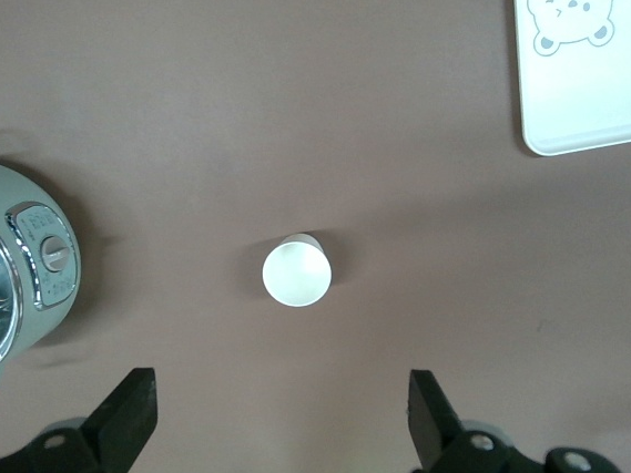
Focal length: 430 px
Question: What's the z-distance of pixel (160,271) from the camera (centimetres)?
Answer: 56.9 cm.

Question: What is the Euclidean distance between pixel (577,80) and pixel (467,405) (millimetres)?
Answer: 454 mm.

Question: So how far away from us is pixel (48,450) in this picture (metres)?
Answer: 0.101 m.

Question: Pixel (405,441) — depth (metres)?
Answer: 0.635 m.

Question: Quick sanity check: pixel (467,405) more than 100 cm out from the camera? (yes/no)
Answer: No.

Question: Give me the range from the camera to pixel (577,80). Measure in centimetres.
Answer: 50.9 cm.

